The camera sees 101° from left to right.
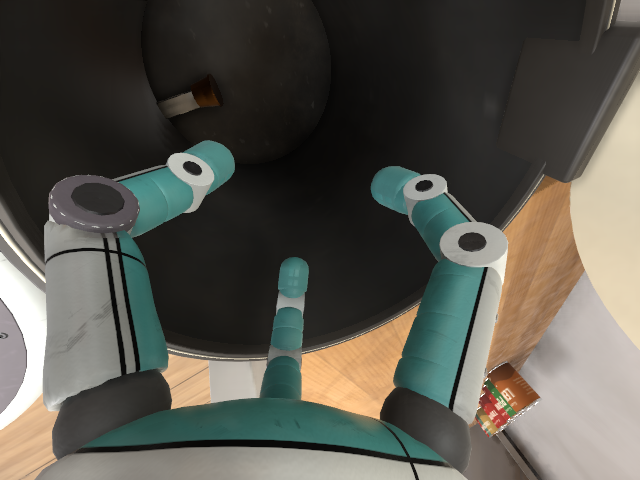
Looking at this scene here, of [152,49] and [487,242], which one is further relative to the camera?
[152,49]

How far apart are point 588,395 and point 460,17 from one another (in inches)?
41.64

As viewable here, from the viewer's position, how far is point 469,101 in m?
0.185

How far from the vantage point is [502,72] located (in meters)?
0.155

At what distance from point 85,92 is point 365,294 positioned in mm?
215

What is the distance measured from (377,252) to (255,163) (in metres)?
0.269

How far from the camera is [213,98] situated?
31.8 cm

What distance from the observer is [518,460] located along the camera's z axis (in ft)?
5.743

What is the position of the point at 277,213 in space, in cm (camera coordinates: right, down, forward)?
(-5.1, -3.2, 31.4)

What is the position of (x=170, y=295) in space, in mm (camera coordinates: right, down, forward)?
(-86, 32, 151)

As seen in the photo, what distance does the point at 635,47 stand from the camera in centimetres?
10.1

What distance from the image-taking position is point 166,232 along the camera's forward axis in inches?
7.31

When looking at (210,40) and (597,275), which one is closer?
(597,275)

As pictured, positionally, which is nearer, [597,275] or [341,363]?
[597,275]

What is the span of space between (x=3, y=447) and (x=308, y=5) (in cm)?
117.5

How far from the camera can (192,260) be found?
191 mm

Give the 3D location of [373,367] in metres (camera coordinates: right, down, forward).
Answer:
(0.080, 0.190, 0.392)

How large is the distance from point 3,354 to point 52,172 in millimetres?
239

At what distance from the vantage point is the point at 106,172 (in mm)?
145

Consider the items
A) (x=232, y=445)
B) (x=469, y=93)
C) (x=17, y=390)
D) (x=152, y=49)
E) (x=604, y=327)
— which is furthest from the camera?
(x=604, y=327)

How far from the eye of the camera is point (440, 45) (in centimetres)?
18.6

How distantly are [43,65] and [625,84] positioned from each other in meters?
0.224

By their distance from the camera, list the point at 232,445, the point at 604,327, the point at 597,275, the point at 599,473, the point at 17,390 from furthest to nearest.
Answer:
the point at 599,473
the point at 604,327
the point at 17,390
the point at 597,275
the point at 232,445
